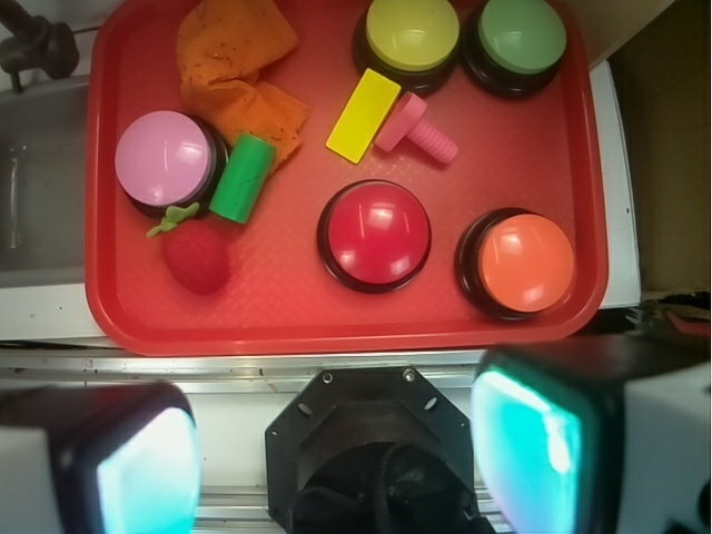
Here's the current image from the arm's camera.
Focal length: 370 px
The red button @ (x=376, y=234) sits 25.4 centimetres from the camera.
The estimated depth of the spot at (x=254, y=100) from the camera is 26.7 centimetres.
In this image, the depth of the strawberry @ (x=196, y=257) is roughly 24.4 centimetres.
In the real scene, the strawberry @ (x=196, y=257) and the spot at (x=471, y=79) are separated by 25.2 centimetres, point to point.
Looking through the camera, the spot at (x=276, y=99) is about 27.7 centimetres away.
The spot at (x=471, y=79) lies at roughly 28.7 centimetres from the camera.
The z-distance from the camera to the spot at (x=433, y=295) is 28.3 centimetres.
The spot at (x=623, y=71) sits 28.7 centimetres from the camera.
